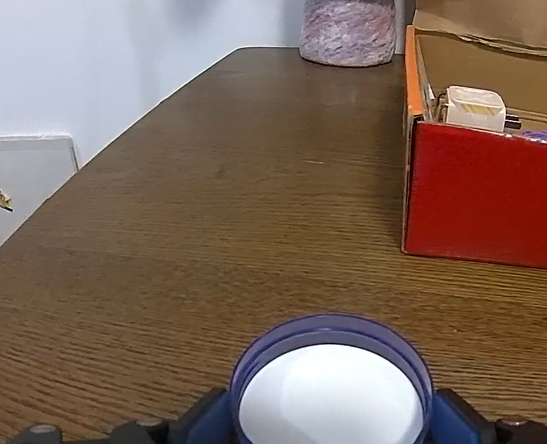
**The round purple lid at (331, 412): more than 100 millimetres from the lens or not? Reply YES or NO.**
YES

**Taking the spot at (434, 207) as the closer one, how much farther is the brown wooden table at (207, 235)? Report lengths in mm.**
47

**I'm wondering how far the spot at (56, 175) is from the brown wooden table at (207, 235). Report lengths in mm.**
727

